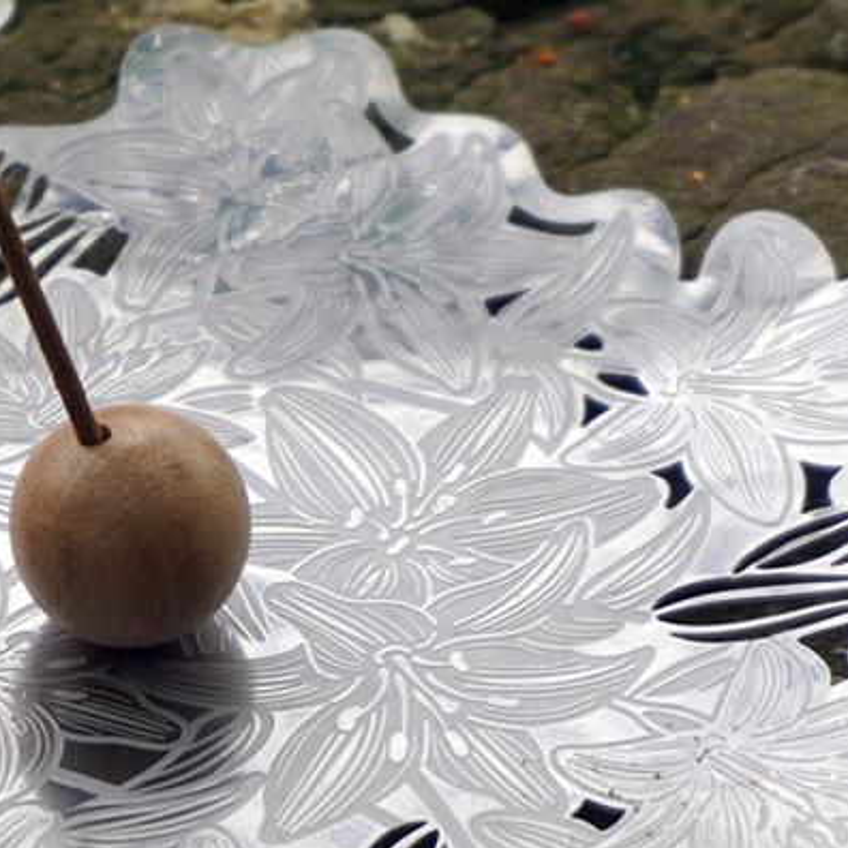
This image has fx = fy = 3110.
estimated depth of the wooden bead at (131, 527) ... 25.6 centimetres
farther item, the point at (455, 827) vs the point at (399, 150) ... the point at (399, 150)
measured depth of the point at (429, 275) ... 31.2 centimetres
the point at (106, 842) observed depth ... 25.5 centimetres
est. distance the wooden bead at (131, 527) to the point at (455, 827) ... 3.6 centimetres
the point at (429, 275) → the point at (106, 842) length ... 8.3 centimetres
